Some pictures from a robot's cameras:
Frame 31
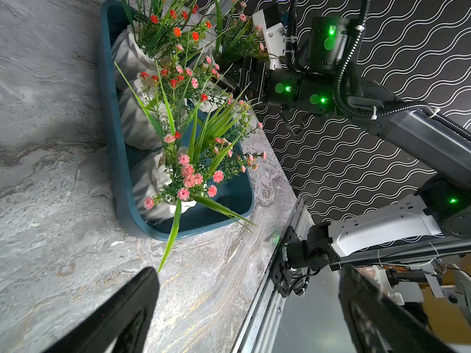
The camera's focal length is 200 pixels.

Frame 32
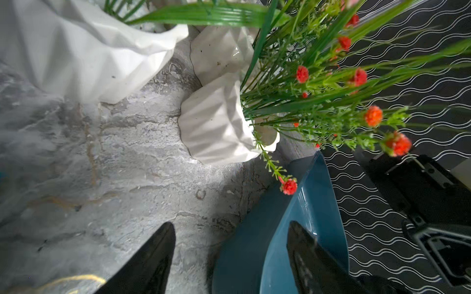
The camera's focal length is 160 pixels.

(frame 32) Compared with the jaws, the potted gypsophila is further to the right in the image.
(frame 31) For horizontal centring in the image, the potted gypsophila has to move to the right.
